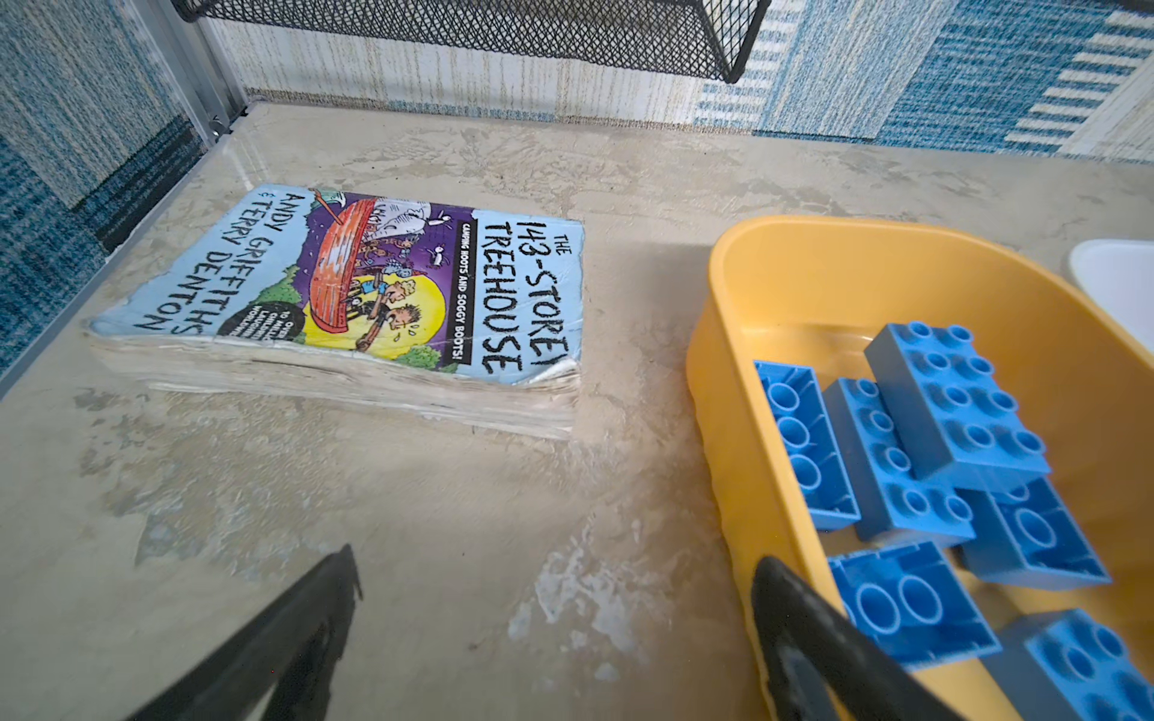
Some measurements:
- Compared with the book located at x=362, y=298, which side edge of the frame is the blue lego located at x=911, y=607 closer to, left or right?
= right
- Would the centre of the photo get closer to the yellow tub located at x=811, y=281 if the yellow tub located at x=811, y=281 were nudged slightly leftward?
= yes
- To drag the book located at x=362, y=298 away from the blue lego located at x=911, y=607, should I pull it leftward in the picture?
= yes
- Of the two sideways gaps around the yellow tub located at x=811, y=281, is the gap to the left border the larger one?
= yes
